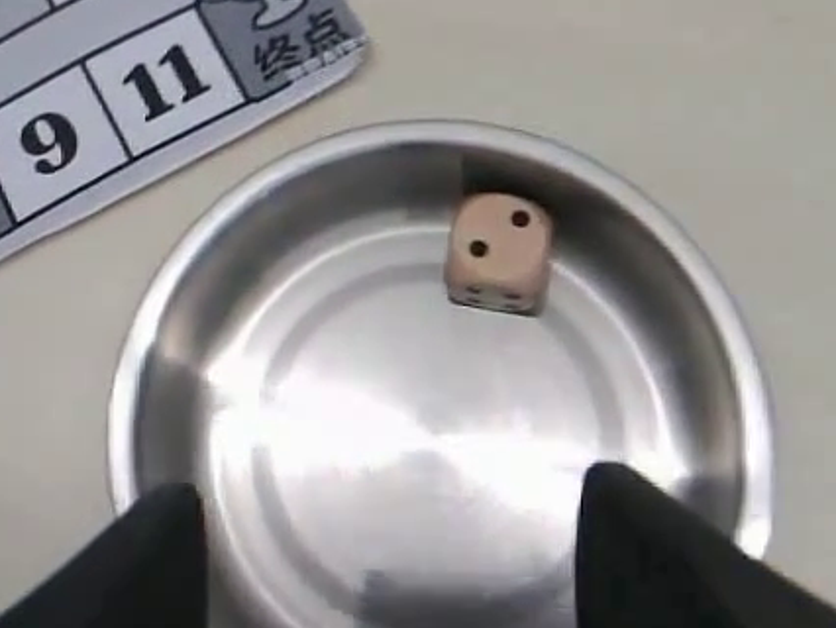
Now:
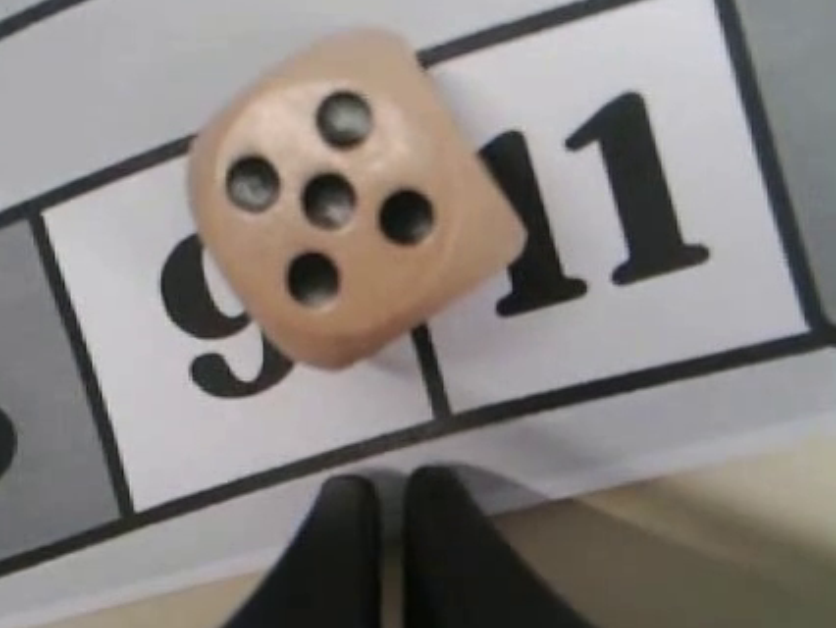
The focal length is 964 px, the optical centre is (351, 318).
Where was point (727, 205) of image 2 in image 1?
[212, 70]
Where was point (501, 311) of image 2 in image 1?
[147, 119]
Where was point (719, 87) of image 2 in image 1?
[203, 37]
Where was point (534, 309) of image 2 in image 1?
[158, 116]
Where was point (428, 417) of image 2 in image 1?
[125, 160]
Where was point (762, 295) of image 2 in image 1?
[229, 94]
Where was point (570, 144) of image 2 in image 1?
[159, 64]
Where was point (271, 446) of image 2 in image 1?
[68, 186]
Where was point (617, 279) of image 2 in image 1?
[183, 101]
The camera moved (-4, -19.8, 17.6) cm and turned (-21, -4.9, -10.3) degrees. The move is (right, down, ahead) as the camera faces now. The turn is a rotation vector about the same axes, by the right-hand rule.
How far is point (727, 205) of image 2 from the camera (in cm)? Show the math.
Same point in image 1: (212, 70)
Lens distortion: small
With the camera's turn undone = (212, 70) rotated by (21, 4.9, 10.3) degrees = (368, -381)
Parallax in y = -381 - 205 = -586 px
Pixels from centre = -381 - 318 = -699 px
Depth = (focal length × move down - pixels from centre × move ahead) / parallax = (964 × (-19.8) - (-699) × 17.6) / (-586) = (-19087.2 - (-12302.4)) / (-586) = -6784.8 / (-586) = 11.6 cm
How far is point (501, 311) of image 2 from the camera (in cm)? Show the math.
Same point in image 1: (147, 119)
Lens distortion: small
With the camera's turn undone = (147, 119) rotated by (21, 4.9, 10.3) degrees = (285, -326)
Parallax in y = -326 - 311 = -637 px
Pixels from centre = -326 - 318 = -644 px
Depth = (focal length × move down - pixels from centre × move ahead) / parallax = (964 × (-19.8) - (-644) × 17.6) / (-637) = (-19087.2 - (-11334.4)) / (-637) = -7752.8 / (-637) = 12.2 cm
